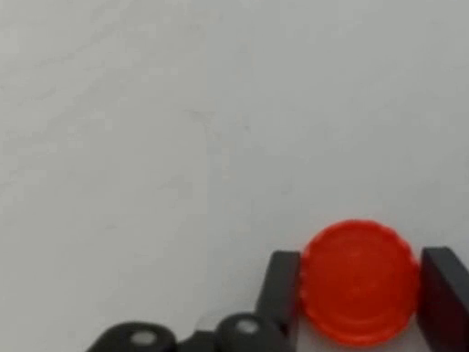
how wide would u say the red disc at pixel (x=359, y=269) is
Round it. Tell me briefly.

Approximately 3 centimeters.

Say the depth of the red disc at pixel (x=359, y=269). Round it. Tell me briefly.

Maybe 16 centimeters.

